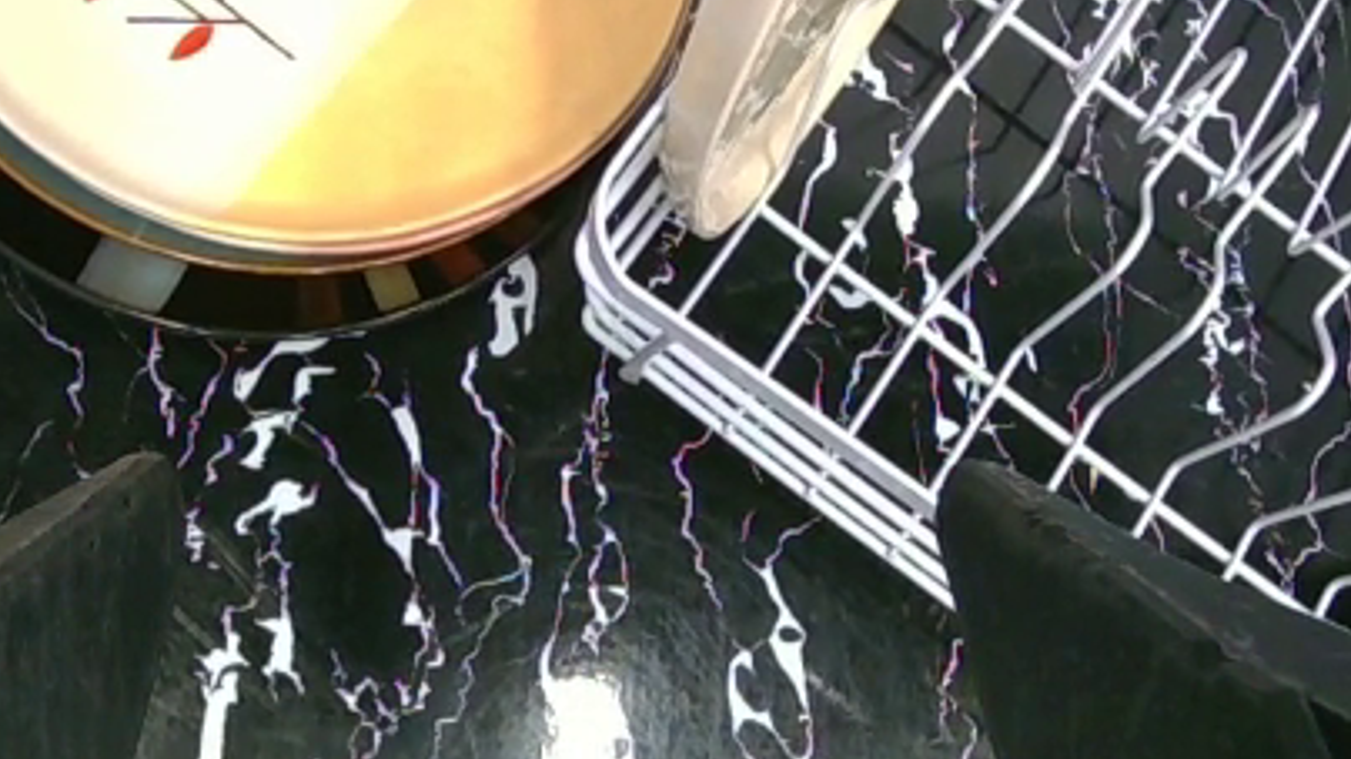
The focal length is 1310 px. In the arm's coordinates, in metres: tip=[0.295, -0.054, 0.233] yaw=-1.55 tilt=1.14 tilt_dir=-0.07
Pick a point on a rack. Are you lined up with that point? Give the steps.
Rack: pixel (1255, 315)
Going straight down, the gripper lands at: (408, 600)
Error right in the picture ~ 0.280 m
Error up in the picture ~ 0.100 m
Picture right, in the arm's axes = (cos(yaw), sin(yaw)) = (cos(-1.55), sin(-1.55)) = (0.021, -1.000)
Picture up, in the arm's axes = (-sin(yaw), cos(yaw)) = (1.000, 0.021)
Move = error right * picture right + error up * picture up = 0.280 * (0.021, -1.000) + 0.100 * (1.000, 0.021) = (0.106, -0.278) m
New position = tip + move = (0.295, -0.054) + (0.106, -0.278) = (0.401, -0.332) m
Length of the move = sqrt(0.106**2 + (-0.278)**2) = 0.298 m
Lined up (within 0.02 m)? 0.298 >= 0.02, so no
